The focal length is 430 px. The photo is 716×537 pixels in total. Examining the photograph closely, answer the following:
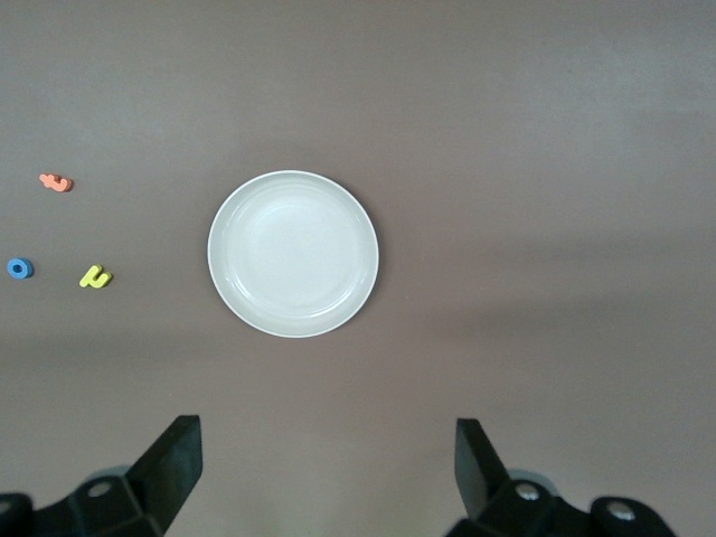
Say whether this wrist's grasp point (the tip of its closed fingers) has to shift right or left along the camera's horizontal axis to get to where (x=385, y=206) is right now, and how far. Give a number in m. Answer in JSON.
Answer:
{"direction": "right", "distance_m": 0.040}

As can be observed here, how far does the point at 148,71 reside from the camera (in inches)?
18.73

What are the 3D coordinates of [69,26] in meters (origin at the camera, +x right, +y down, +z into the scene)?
(-0.315, -0.265, 0.465)

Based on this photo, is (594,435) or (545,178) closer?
(545,178)

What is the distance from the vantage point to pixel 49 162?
499mm

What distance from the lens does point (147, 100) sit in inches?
19.01

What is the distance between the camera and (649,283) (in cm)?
53.1

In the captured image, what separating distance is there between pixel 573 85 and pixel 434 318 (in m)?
0.309

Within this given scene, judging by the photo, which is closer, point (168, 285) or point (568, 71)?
point (568, 71)

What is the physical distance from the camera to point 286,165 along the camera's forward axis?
49.9 centimetres

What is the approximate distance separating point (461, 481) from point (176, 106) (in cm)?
49.1

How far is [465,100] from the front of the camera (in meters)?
0.482

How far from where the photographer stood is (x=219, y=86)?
18.87 inches

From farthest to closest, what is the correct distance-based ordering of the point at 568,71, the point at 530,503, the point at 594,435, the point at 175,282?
the point at 594,435 → the point at 175,282 → the point at 568,71 → the point at 530,503

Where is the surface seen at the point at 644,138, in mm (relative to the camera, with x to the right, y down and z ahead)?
(325, -151, 491)

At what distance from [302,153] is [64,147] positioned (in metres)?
0.276

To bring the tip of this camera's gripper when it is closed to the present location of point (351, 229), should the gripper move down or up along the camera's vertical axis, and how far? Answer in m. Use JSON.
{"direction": "up", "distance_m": 0.107}

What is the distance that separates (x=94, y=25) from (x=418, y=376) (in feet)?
1.810

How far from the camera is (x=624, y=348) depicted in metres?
0.550

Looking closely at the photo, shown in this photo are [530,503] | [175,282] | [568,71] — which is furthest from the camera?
[175,282]

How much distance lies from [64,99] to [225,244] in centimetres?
24.0

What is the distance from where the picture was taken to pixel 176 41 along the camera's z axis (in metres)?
0.468

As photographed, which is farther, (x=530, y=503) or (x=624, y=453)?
(x=624, y=453)

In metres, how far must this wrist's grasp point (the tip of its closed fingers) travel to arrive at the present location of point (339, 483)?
0.497

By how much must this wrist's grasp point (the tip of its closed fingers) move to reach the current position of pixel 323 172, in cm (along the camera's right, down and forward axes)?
(-3.2, -17.2, 33.8)

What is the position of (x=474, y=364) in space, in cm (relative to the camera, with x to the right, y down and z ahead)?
(14.7, 12.1, 55.6)

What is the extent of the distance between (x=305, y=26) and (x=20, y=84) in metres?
0.326
